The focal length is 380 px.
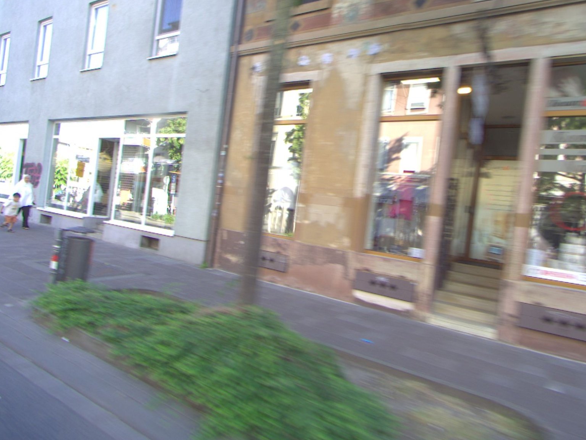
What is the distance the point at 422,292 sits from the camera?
5.63 metres

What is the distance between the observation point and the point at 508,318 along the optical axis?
4.96 m

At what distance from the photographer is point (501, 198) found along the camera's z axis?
7896 mm

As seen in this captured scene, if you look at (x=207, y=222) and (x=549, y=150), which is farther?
(x=207, y=222)

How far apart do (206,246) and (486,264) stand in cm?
595

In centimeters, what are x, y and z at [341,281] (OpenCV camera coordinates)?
(85, 102, 645)

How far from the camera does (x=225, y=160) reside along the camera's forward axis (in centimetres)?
817

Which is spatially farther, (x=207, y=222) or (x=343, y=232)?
(x=207, y=222)

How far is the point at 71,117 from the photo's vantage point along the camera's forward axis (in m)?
11.9

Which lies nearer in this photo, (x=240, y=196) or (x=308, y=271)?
(x=308, y=271)

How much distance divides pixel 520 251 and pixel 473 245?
3.32 meters

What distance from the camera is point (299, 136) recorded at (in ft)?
33.1

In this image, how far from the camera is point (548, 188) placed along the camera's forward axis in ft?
31.4

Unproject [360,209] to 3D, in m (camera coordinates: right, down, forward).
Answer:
(1.14, -0.16, 6.33)

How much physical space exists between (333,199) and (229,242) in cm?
258

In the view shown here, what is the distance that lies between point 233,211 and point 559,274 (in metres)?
5.87

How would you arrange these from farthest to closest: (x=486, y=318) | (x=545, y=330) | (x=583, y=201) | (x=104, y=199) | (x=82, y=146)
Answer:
(x=82, y=146) > (x=104, y=199) > (x=583, y=201) > (x=486, y=318) > (x=545, y=330)

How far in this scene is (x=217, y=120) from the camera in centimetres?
828

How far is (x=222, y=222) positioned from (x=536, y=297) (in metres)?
5.95

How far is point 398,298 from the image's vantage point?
19.0ft

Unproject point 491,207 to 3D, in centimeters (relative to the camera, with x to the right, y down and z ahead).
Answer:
(437, -25, 801)

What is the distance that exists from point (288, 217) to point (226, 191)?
6.57 feet

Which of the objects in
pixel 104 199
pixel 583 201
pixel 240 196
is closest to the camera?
pixel 240 196
